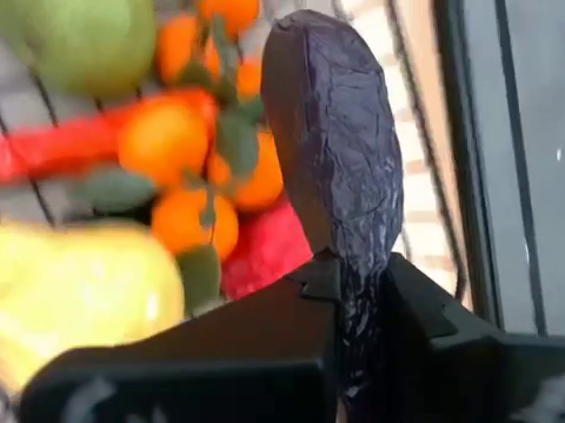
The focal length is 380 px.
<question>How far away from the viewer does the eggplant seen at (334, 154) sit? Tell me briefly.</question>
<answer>Maybe 3.6in.</answer>
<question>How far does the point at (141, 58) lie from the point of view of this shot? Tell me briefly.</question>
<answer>Roughly 7.4in from the viewpoint.</answer>
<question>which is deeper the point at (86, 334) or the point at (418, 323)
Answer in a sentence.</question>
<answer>The point at (86, 334) sits farther back.</answer>
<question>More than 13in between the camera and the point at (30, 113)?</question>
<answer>No</answer>
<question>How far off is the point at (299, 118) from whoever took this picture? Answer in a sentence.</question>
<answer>It's 3.9in away.</answer>
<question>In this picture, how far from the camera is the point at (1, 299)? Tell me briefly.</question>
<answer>5.0in.</answer>
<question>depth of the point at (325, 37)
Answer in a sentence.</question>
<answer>It's roughly 3.8in from the lens.</answer>
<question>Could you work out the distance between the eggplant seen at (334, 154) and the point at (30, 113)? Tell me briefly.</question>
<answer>Estimated: 8.5in.</answer>
